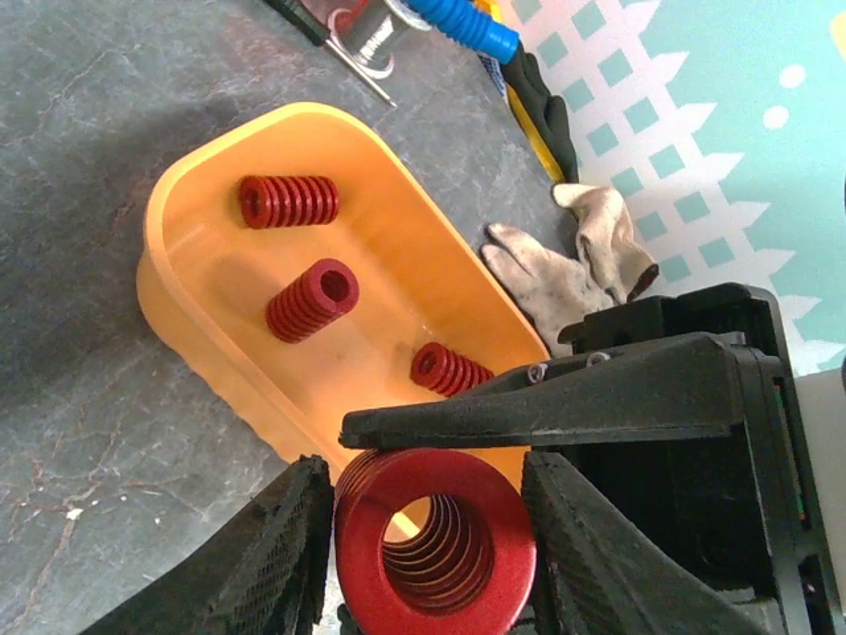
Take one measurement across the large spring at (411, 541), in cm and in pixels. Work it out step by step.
Real size ~ 3.1 cm
Edges: (336, 541), (534, 541)
Apparent size = 534 - 336 = 198 px
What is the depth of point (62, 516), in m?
0.200
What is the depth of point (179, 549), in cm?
22.2
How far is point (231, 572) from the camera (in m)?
0.061
